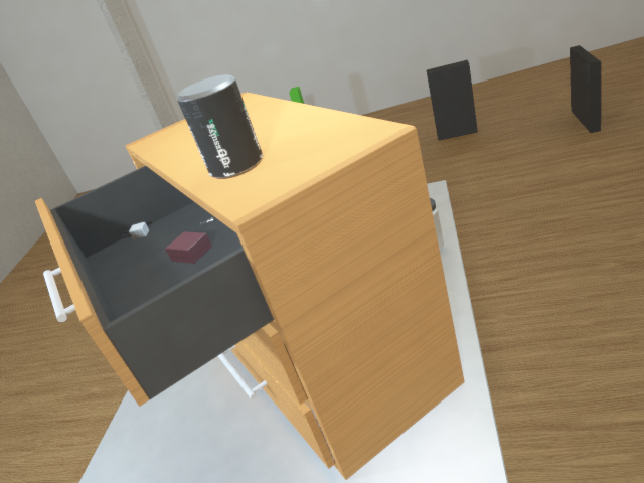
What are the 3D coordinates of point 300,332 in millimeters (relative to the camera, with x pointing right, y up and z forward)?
(-26, -109, 616)

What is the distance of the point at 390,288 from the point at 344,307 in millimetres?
74

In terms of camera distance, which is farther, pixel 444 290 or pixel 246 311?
pixel 444 290

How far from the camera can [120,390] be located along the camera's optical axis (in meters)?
2.14

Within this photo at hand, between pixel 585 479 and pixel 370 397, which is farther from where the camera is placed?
pixel 585 479

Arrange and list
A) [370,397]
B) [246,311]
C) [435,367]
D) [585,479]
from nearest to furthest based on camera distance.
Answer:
[246,311]
[370,397]
[435,367]
[585,479]

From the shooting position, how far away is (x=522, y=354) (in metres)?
1.72

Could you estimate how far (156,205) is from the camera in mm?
949

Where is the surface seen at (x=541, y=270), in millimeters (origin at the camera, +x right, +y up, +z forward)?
(875, -114, 2042)

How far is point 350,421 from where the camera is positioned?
0.72 m

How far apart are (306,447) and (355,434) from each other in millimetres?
127

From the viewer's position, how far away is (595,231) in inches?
84.51

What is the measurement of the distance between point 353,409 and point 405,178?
1.071 feet

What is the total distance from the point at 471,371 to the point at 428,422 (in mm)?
120

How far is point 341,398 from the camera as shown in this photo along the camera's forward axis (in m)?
0.69

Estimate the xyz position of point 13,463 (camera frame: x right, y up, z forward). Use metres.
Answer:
(-1.177, -0.847, 1.959)

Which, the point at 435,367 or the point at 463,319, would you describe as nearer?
the point at 435,367

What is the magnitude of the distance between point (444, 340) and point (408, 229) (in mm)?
215

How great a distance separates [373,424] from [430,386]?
111 mm

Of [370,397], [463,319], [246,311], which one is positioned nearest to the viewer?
[246,311]

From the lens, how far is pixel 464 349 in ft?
2.95

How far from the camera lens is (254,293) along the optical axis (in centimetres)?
59.1

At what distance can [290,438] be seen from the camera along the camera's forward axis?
84.5cm
